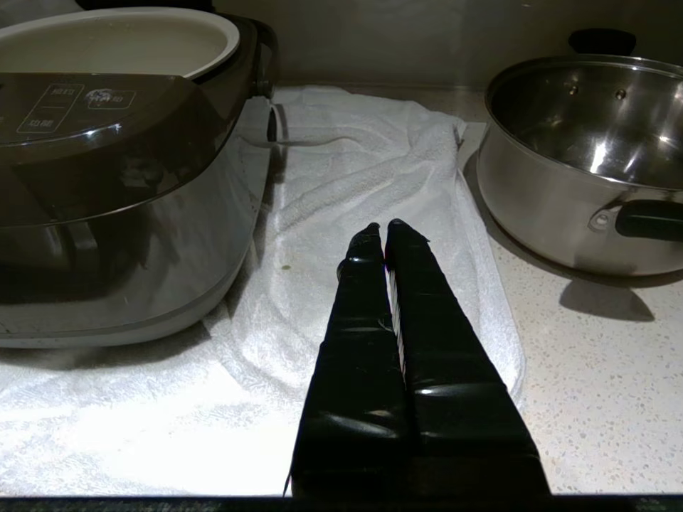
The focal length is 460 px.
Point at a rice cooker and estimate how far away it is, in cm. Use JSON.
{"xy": [80, 176], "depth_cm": 22.7}
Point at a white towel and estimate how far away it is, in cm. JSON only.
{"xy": [162, 417], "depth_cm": 31.8}
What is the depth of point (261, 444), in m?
0.304
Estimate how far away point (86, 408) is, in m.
0.322
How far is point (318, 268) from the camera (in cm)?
41.2
